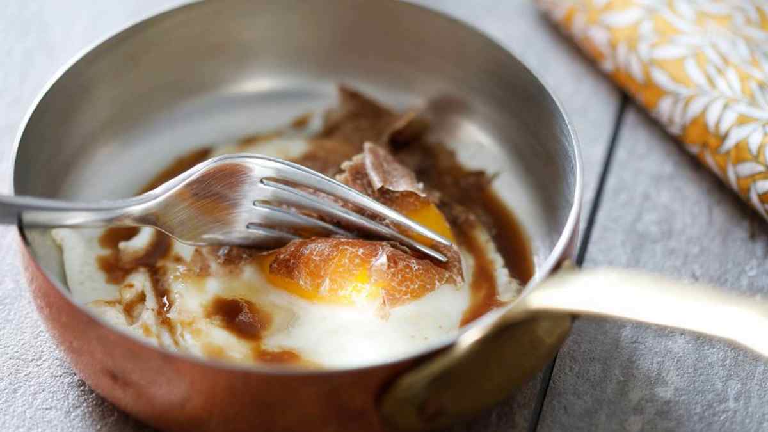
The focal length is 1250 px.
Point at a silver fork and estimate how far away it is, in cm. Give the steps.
Location: (230, 206)
Edge pixels: (0, 203), (448, 243)
Apparent size = √((448 − 0)² + (243 − 203)²) = 450 px
Physical size ≈ 10.6 cm
Distance = focal length × physical size ÷ apparent size = 1250 × 10.6 ÷ 450 = 29.4 cm
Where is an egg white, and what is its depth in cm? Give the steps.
Location: (287, 310)
Edge pixels: (68, 280), (509, 299)
Apparent size = √((509 − 68)² + (299 − 280)²) = 441 px
Physical size ≈ 10.3 cm
Distance = focal length × physical size ÷ apparent size = 1250 × 10.3 ÷ 441 = 29.2 cm
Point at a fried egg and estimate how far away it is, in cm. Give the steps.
Location: (279, 290)
Edge pixels: (68, 282), (513, 297)
Apparent size = √((513 − 68)² + (297 − 282)²) = 445 px
Physical size ≈ 10.5 cm
Distance = focal length × physical size ÷ apparent size = 1250 × 10.5 ÷ 445 = 29.5 cm
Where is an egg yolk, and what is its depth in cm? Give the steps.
Location: (358, 266)
Edge pixels: (265, 276), (452, 240)
Apparent size = √((452 − 265)² + (276 − 240)²) = 190 px
Physical size ≈ 4.5 cm
Distance = focal length × physical size ÷ apparent size = 1250 × 4.5 ÷ 190 = 29.6 cm
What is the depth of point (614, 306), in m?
0.262
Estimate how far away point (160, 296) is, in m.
0.296
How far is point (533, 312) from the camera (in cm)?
25.6
